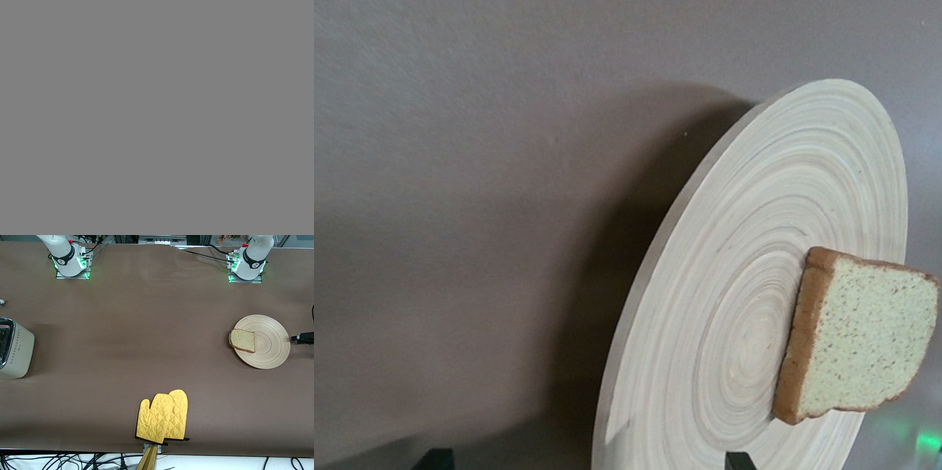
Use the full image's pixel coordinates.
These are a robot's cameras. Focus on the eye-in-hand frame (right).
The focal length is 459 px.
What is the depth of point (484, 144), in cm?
14.6
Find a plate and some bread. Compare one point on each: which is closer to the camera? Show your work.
Plate: at (711, 354), depth: about 24.3 cm
Bread: at (864, 335), depth: about 31.2 cm
Comparison: 24.3 < 31.2
Answer: plate
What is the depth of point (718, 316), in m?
0.238
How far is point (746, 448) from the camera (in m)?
0.295
